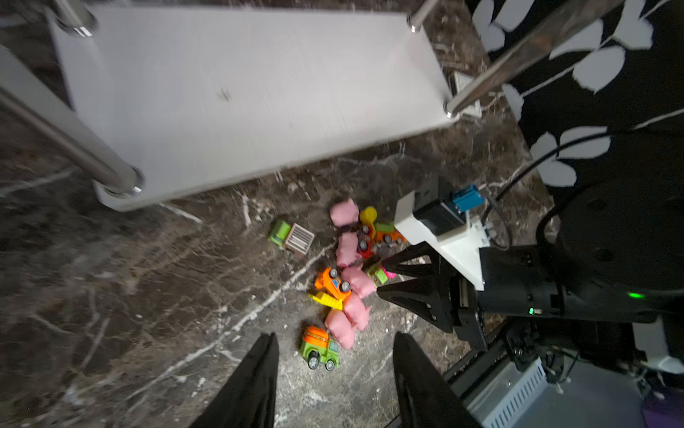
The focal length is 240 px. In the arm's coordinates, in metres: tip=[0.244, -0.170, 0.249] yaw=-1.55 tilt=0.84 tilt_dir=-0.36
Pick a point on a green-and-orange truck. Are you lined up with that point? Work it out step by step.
Green-and-orange truck: at (320, 348)
Going straight down, the gripper lands at: (266, 304)
Gap right in the image ≈ 0.064 m
Gap up in the image ≈ -0.048 m
Image right, in the arm's axes = (cos(yaw), sin(yaw)) = (cos(-1.55), sin(-1.55)) = (0.021, -1.000)
Image up, in the arm's axes = (-sin(yaw), cos(yaw)) = (1.000, 0.021)
Move = gap right × image right + gap up × image up = 0.064 × (0.021, -1.000) + (-0.048) × (1.000, 0.021) = (-0.047, -0.065) m
Target = tip + move = (0.244, -0.170) + (-0.047, -0.065) = (0.197, -0.235) m
Distance to move = √((-0.047)² + (-0.065)²) = 0.080 m
Lined up (within 0.02 m)? 0.080 ≥ 0.02, so no
